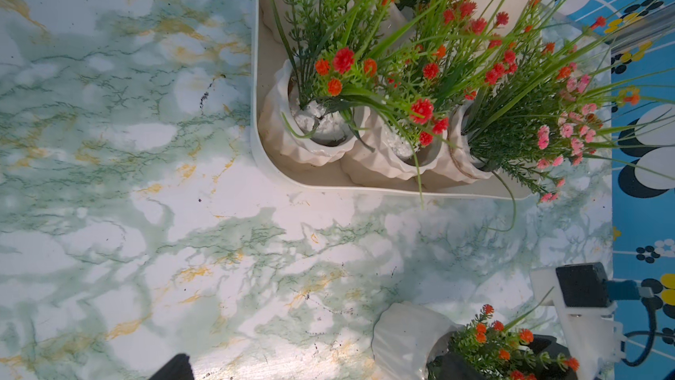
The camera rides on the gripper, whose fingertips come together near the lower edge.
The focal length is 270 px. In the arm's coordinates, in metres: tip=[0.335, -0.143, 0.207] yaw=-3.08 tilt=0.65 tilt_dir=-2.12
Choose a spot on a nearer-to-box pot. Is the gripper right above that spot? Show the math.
Nearer-to-box pot: pixel (403, 344)
Going straight down, the gripper lands at: (236, 280)
Offset right in the picture ≈ 0.169 m
Offset up in the picture ≈ -0.068 m
Picture right, in the arm's axes = (cos(yaw), sin(yaw)) = (cos(-3.08), sin(-3.08)) = (-0.998, -0.062)
Picture up, in the arm's axes = (-sin(yaw), cos(yaw)) = (0.062, -0.998)
Move = offset right · picture right + offset up · picture up = 0.169 · (-0.998, -0.062) + (-0.068) · (0.062, -0.998) = (-0.173, 0.057) m
Goal = tip + move = (0.335, -0.143) + (-0.173, 0.057) = (0.162, -0.086) m
Distance to move = √((-0.173)² + 0.057²) = 0.182 m
Lined up (within 0.02 m)? 0.182 ≥ 0.02, so no
